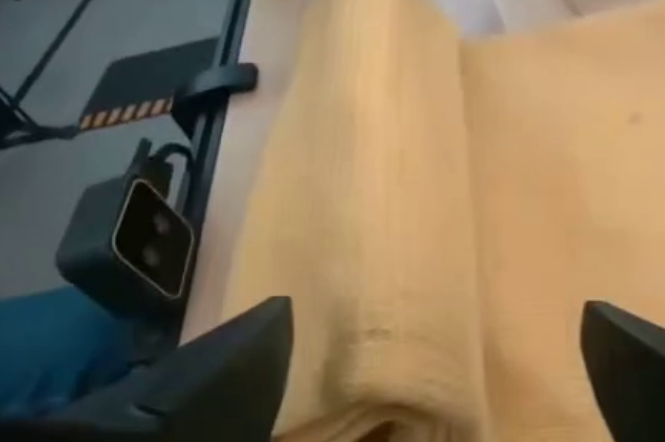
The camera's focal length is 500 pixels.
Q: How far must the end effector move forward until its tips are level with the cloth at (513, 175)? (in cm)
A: About 13.1 centimetres, forward only.
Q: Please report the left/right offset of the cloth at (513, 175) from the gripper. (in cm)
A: I'd say 4.5 centimetres right.
